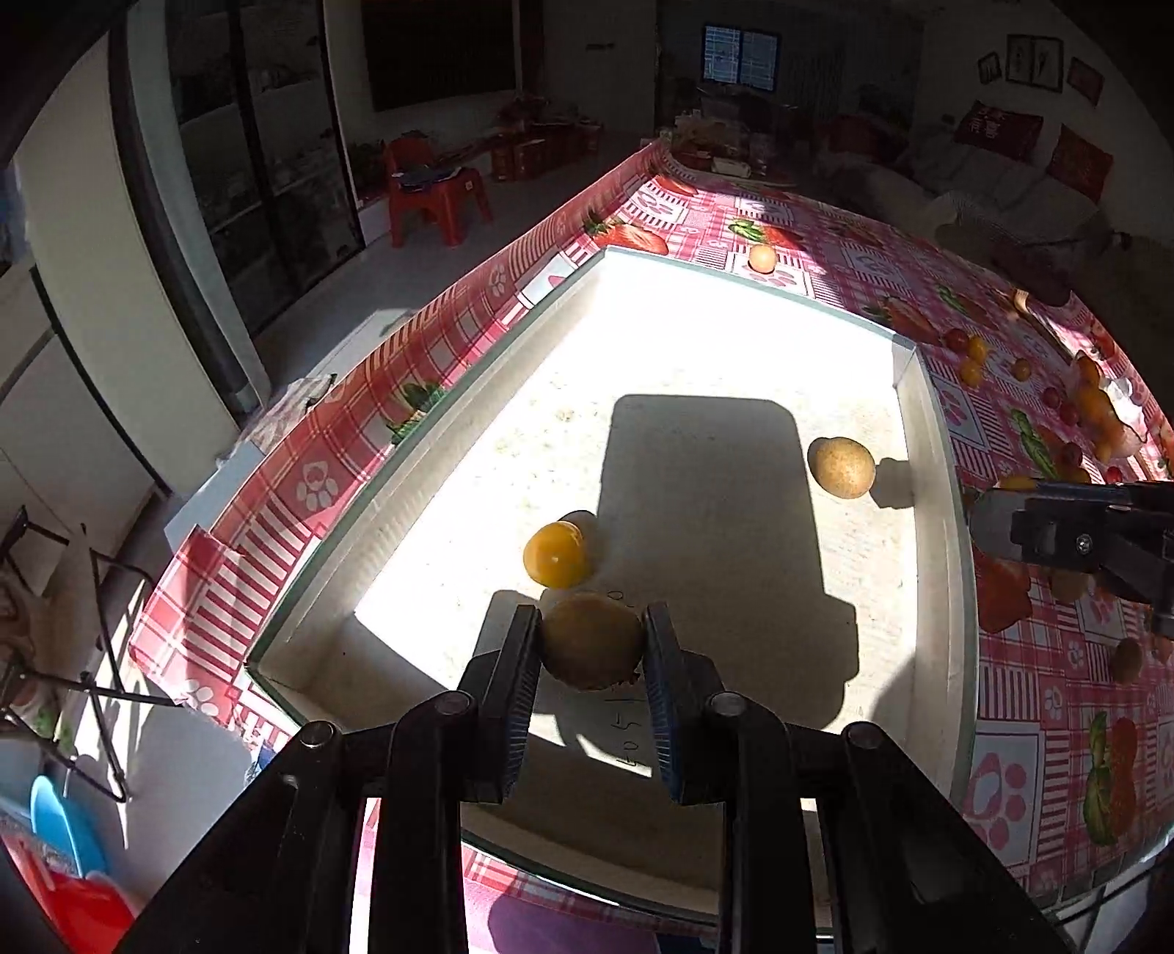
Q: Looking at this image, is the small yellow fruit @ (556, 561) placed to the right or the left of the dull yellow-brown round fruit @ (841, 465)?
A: left
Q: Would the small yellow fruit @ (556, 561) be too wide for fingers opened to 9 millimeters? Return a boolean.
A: True
